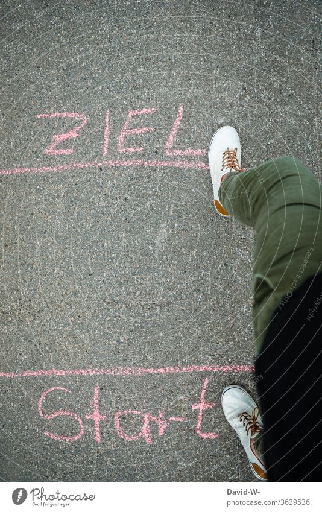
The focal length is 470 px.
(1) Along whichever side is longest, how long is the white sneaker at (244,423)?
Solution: 0.28m
